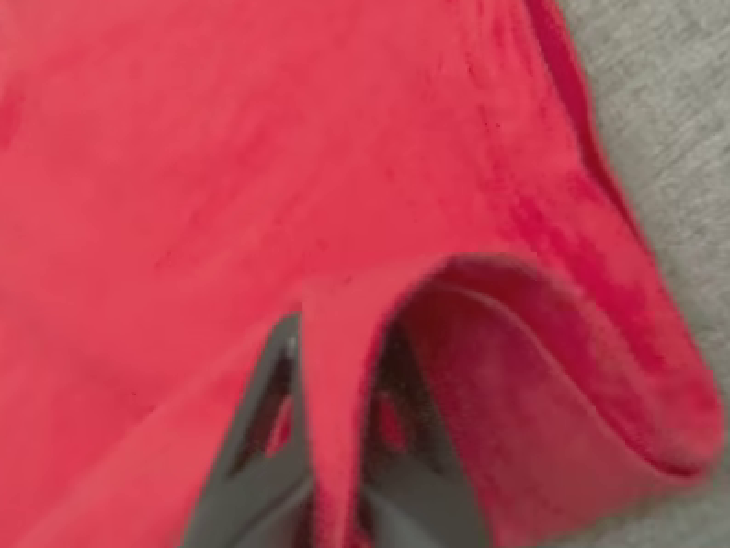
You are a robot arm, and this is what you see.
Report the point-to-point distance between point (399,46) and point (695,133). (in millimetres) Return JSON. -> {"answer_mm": 61}
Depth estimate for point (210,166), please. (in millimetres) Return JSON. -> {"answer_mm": 204}
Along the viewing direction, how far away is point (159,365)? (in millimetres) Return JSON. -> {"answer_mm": 196}
